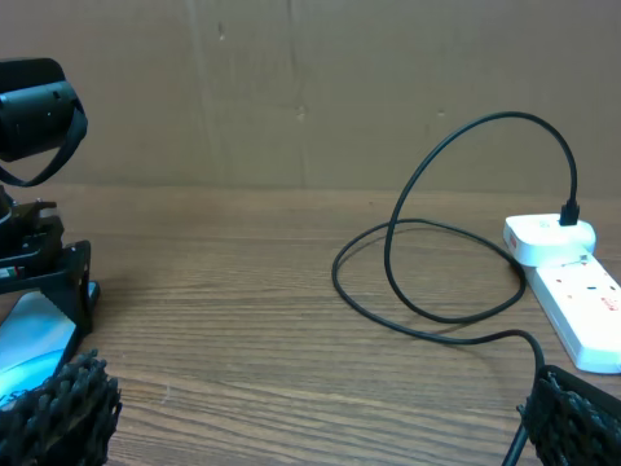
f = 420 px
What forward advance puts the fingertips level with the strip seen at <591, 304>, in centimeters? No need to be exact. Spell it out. Twenty centimetres
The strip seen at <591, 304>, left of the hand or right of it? Right
